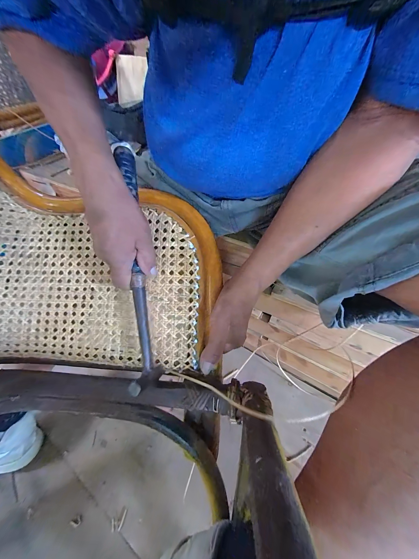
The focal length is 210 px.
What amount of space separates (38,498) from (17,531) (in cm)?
4.0

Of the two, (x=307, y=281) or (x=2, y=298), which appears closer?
(x=307, y=281)

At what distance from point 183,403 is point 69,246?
285 millimetres

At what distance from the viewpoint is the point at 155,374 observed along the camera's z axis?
268mm

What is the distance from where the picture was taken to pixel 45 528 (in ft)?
1.188

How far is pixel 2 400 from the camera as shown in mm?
289

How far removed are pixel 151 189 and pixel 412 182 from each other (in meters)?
0.316

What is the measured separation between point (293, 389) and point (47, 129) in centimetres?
108.9

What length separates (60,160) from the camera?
72.6cm

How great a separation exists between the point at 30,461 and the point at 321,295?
0.608 m

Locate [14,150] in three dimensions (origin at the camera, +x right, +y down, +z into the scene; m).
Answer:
(-0.611, -0.403, 0.666)

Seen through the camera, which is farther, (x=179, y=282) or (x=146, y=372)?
(x=179, y=282)

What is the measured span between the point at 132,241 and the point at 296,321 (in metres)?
0.319

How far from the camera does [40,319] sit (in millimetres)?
315

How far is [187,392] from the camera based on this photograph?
270 millimetres

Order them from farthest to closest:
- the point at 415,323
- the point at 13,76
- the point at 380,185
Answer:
1. the point at 13,76
2. the point at 415,323
3. the point at 380,185

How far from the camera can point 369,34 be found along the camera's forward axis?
0.152m

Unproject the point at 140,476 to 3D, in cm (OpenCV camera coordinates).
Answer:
(-13.1, 37.3, 40.3)

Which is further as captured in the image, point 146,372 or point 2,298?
point 2,298

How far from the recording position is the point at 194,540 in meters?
0.221

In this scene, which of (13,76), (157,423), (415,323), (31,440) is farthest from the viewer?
(13,76)

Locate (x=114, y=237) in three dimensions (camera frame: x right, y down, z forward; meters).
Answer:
(-0.102, -0.045, 0.230)

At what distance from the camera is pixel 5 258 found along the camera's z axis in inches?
12.73
